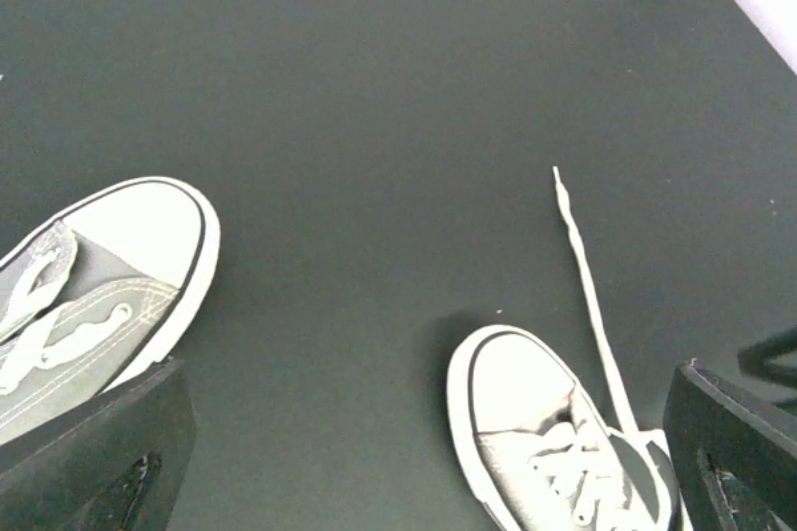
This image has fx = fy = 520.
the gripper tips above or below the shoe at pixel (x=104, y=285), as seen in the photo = Below.
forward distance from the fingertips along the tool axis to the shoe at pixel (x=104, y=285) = 13.0cm.
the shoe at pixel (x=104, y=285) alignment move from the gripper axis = Left 15.4cm, down 6.3cm.
